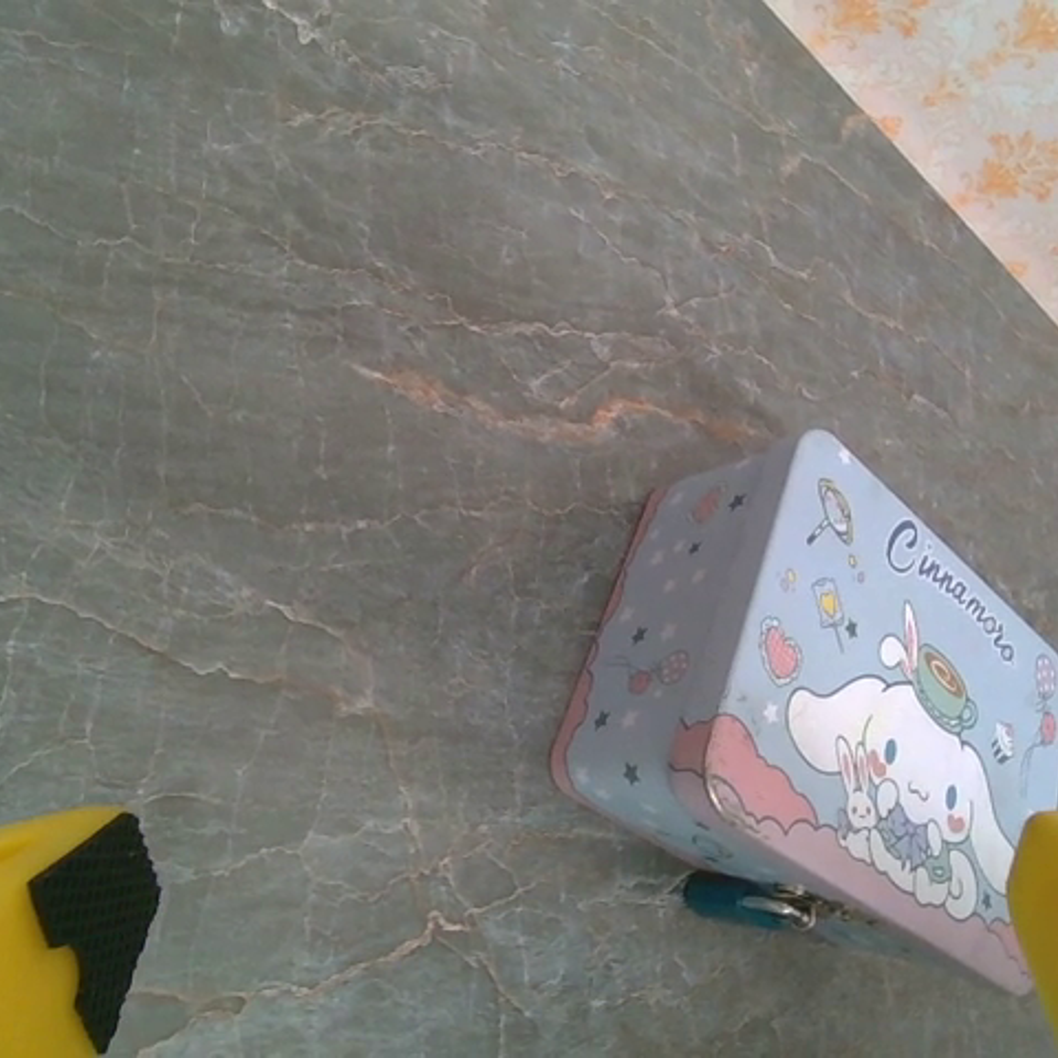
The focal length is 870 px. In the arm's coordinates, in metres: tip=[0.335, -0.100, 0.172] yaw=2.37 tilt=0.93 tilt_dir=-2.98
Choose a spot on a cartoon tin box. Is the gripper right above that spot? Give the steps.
Cartoon tin box: pixel (845, 684)
Going straight down, the gripper lands at: (186, 798)
Gap right in the image ~ 0.167 m
Gap up in the image ~ 0.030 m
Image right, in the arm's axes = (cos(yaw), sin(yaw)) = (cos(2.37), sin(2.37)) = (-0.717, 0.697)
Image up, in the arm's axes = (-sin(yaw), cos(yaw)) = (-0.697, -0.717)
Move = gap right * image right + gap up * image up = 0.167 * (-0.717, 0.697) + 0.030 * (-0.697, -0.717) = (-0.141, 0.095) m
Target = tip + move = (0.335, -0.100) + (-0.141, 0.095) = (0.194, -0.005) m
Length of the move = sqrt((-0.141)**2 + 0.095**2) = 0.170 m
Lined up (within 0.02 m)? 0.170 >= 0.02, so no
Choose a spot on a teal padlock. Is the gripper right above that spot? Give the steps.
Teal padlock: pixel (735, 900)
Going straight down, the gripper lands at: (186, 798)
Gap right in the image ~ 0.173 m
Gap up in the image ~ -0.038 m
Image right, in the arm's axes = (cos(yaw), sin(yaw)) = (cos(2.37), sin(2.37)) = (-0.717, 0.697)
Image up, in the arm's axes = (-sin(yaw), cos(yaw)) = (-0.697, -0.717)
Move = gap right * image right + gap up * image up = 0.173 * (-0.717, 0.697) + (-0.038) * (-0.697, -0.717) = (-0.098, 0.148) m
Target = tip + move = (0.335, -0.100) + (-0.098, 0.148) = (0.237, 0.048) m
Length of the move = sqrt((-0.098)**2 + 0.148**2) = 0.178 m
Lined up (within 0.02 m)? 0.178 >= 0.02, so no
